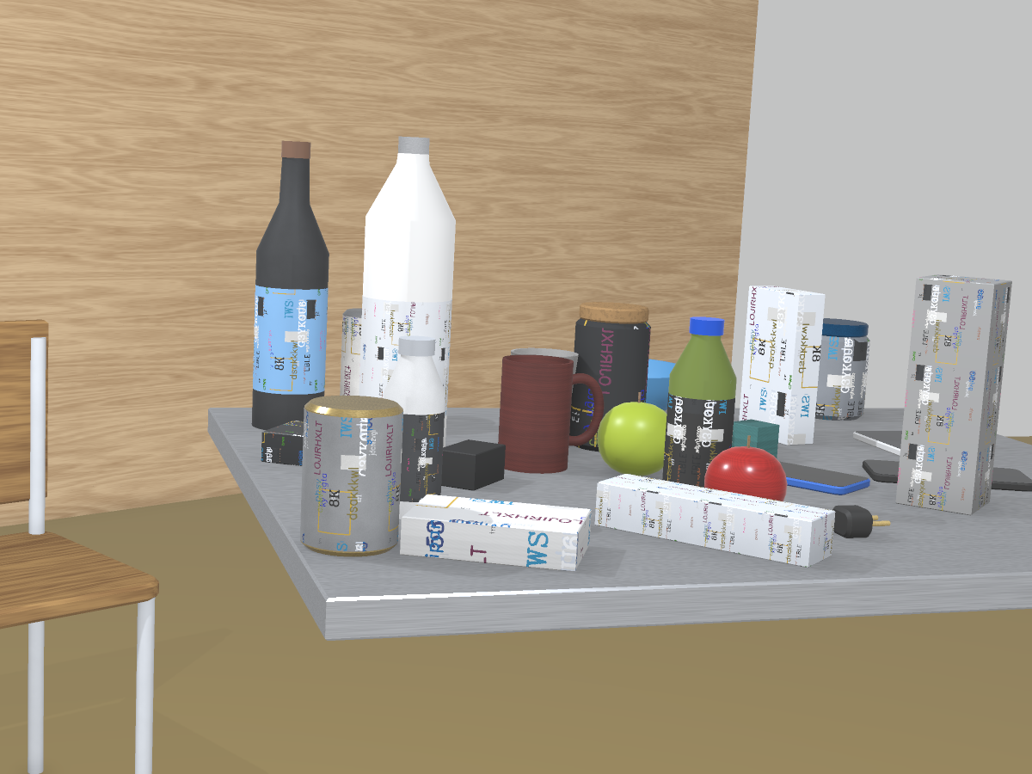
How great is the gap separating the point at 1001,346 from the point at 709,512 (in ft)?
1.231

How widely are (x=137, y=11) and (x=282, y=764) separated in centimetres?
264.0

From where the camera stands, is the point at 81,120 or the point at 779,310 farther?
the point at 81,120

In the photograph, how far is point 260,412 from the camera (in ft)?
5.264

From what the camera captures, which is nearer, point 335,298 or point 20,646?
point 20,646

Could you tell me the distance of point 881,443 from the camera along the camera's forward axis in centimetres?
167.8

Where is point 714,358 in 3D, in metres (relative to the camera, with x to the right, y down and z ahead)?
(0.172, -0.025, 1.321)

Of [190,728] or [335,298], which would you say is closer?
[190,728]

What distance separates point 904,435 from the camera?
139.7cm

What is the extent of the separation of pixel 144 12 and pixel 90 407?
1.228 meters

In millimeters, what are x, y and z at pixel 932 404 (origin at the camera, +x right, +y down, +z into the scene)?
(377, 16, 1381)

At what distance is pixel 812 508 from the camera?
1200mm

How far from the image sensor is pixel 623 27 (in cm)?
619.3

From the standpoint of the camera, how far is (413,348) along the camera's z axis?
1237 mm

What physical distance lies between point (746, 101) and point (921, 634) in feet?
11.189

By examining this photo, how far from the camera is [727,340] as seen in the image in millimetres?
6979

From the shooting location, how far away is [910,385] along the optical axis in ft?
4.560

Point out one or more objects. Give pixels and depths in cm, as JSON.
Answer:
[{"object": "can", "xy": [351, 475], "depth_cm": 111.3}]
